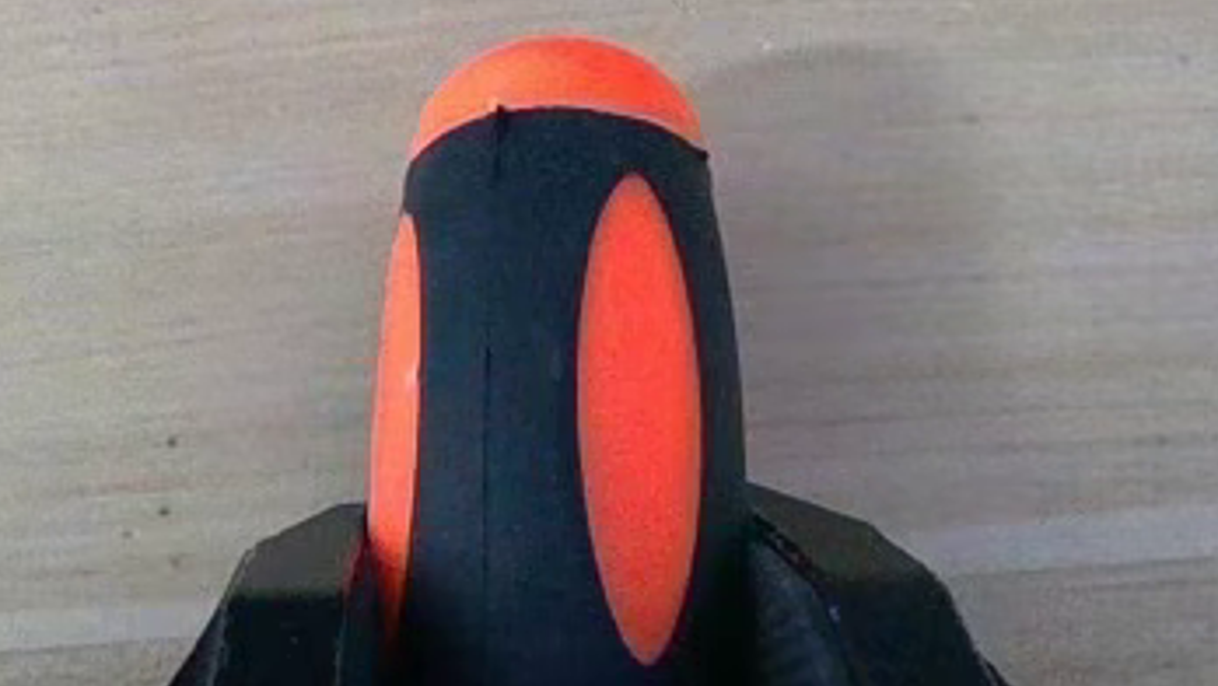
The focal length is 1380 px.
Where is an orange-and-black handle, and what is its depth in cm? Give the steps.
Location: (554, 516)
Opposite edges: (393, 645), (733, 645)
Apparent size = 733 − 393 = 340 px
Real size ≈ 2.1 cm
Distance = focal length × real size / apparent size = 1380 × 2.1 / 340 = 8.5 cm
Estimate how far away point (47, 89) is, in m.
0.128
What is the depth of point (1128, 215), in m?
0.117
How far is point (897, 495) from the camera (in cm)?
11.0
